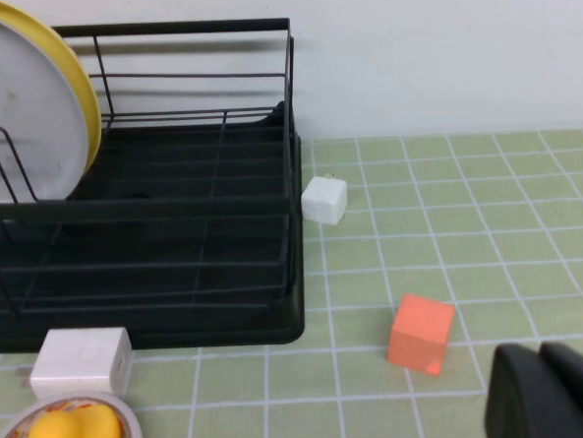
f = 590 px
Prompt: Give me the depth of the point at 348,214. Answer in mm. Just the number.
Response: 557

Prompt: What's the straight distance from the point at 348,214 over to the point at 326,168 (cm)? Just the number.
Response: 7.4

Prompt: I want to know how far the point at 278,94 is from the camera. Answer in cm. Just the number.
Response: 65.8

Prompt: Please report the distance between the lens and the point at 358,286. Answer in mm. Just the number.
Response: 486

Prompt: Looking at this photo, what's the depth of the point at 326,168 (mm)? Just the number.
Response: 612

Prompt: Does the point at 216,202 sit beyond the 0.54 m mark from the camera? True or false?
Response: False.

